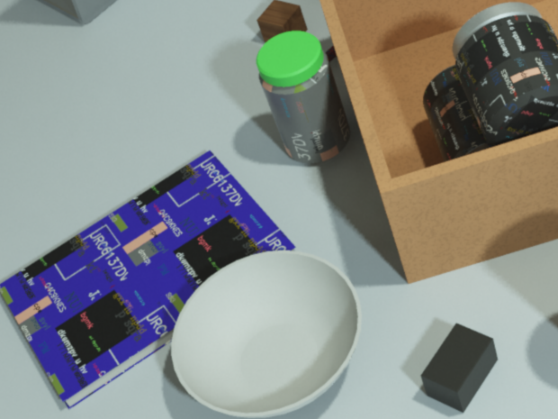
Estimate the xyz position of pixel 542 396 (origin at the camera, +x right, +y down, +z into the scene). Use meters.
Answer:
(0.200, 0.142, 0.879)

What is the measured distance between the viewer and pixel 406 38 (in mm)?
1161

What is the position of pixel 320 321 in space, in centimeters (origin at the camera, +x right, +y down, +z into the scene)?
(3.5, 9.4, 97.0)

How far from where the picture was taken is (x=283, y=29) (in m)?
1.192

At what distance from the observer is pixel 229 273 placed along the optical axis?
0.985m

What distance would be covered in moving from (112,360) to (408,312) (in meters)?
0.257

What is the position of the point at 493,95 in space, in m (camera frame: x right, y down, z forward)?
(0.167, -0.089, 0.897)

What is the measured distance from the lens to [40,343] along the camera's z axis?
1.028 m

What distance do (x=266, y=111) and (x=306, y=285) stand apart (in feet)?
0.816

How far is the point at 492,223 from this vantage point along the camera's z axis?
37.01 inches

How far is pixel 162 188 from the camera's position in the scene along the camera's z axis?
1.113 meters

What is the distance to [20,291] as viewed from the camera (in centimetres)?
107.6

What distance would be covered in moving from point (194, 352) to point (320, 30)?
1.379 ft

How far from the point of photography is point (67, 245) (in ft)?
3.602

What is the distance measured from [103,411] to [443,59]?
473 mm

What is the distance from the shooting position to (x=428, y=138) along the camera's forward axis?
1077 millimetres
